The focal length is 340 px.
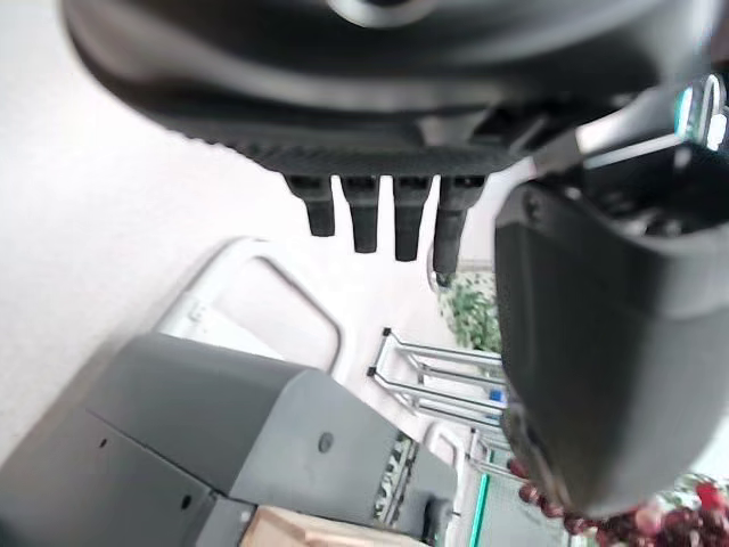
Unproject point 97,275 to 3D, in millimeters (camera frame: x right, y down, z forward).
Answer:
(-443, -16, 542)

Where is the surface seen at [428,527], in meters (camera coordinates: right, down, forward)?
(0.086, 0.448, 0.648)

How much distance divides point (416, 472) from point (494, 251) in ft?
2.132

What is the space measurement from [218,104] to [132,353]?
57.3 cm

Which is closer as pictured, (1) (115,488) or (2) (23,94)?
(1) (115,488)

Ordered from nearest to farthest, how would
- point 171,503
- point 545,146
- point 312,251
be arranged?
point 545,146 < point 171,503 < point 312,251

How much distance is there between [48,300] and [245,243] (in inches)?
13.06

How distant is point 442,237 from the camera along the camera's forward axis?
14.5cm

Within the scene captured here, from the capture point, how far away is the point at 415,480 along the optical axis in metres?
0.624

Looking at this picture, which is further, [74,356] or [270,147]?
[74,356]

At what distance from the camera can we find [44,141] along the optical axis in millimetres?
482

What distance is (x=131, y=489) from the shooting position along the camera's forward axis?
34.4cm

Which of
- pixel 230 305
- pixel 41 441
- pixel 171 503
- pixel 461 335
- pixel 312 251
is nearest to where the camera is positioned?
pixel 171 503

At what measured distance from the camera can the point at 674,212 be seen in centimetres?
6.1

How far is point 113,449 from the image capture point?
38.9cm

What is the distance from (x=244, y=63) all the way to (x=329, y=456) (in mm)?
447

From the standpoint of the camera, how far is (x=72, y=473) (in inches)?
15.35

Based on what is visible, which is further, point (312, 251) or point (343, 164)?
point (312, 251)

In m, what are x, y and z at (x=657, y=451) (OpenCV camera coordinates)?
(0.051, 0.031, 0.064)

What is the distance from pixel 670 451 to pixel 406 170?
2.97 inches

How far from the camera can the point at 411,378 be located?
4.634 ft

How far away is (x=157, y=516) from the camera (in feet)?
1.022

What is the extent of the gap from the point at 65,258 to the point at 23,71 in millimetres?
253
